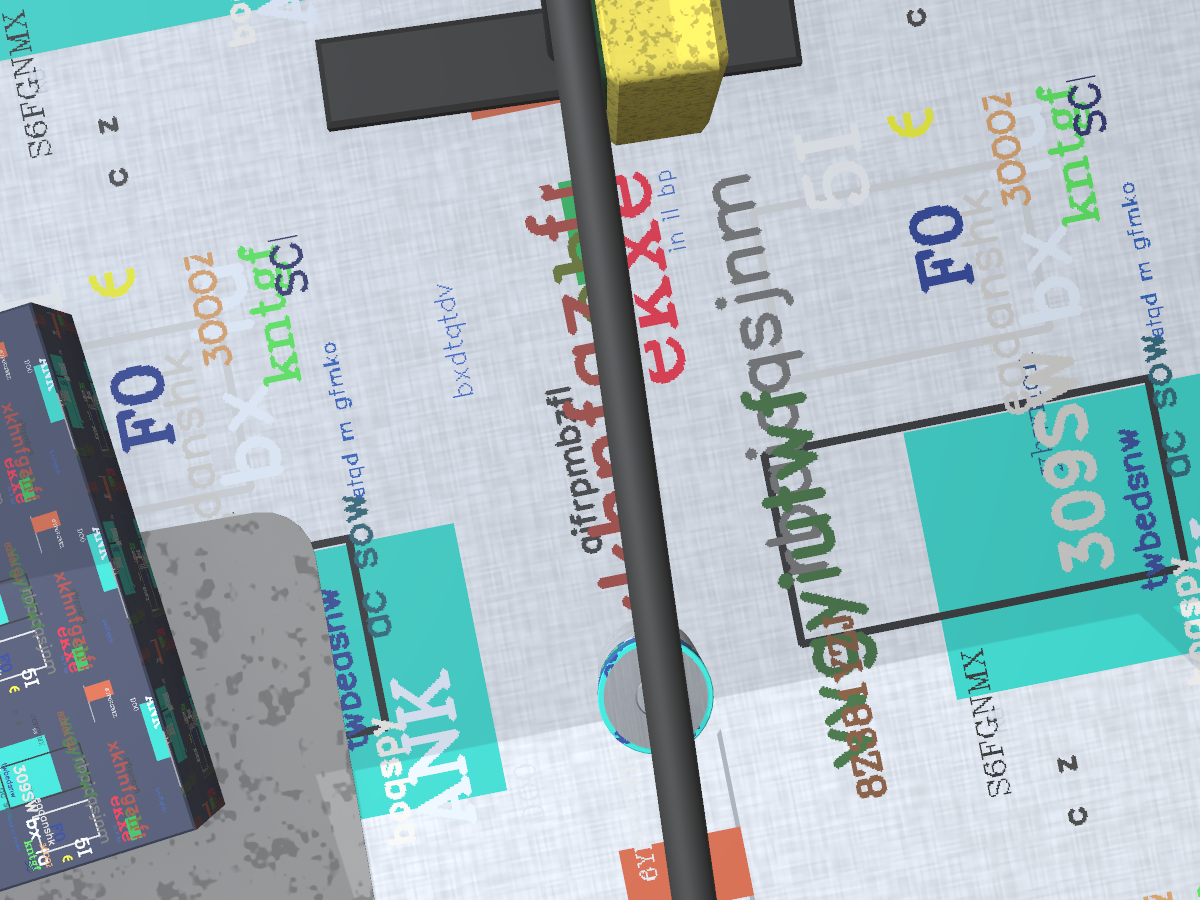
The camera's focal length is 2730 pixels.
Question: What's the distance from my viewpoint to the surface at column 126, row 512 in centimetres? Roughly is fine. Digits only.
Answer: 90

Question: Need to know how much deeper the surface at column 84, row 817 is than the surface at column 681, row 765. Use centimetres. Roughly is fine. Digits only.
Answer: 37

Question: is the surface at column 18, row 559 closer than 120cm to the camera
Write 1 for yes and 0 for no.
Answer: 1

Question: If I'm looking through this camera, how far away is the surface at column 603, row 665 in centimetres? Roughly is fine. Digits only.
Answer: 51

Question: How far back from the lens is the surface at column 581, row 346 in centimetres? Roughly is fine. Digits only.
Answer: 92

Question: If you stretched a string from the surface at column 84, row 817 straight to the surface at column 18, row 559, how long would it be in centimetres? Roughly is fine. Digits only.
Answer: 8

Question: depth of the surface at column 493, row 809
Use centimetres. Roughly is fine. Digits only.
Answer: 92

